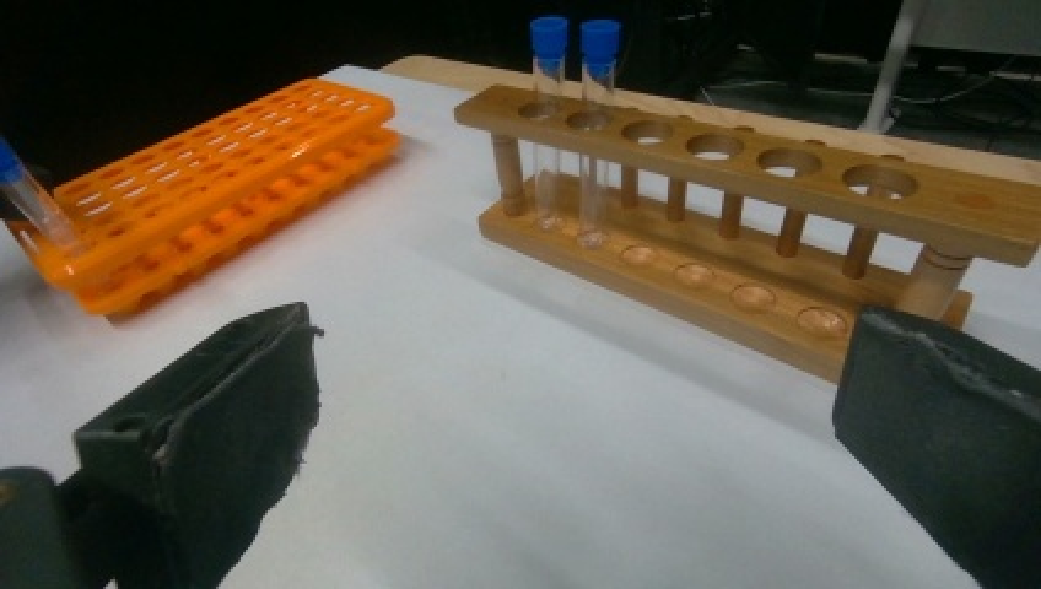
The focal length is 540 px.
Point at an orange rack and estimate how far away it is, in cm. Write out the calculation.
Pixel: (175, 207)
Edges: (46, 277), (374, 95)
Apparent span = √((374 - 46)² + (277 - 95)²) = 375 px
Actual span ≈ 23.9 cm
Distance from the camera = focal length · actual span / apparent span = 540 · 23.9 / 375 = 34.4 cm
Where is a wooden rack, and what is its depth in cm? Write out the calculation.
Pixel: (772, 290)
Edges: (715, 333), (756, 133)
Apparent span = √((756 - 715)² + (333 - 133)²) = 204 px
Actual span ≈ 9.1 cm
Distance from the camera = focal length · actual span / apparent span = 540 · 9.1 / 204 = 24.1 cm
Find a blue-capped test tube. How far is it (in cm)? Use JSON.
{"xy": [602, 30], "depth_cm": 22.0}
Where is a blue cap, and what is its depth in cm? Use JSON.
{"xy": [548, 25], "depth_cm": 23.7}
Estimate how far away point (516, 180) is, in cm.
30.8
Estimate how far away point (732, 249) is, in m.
0.27
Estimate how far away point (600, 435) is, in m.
0.22
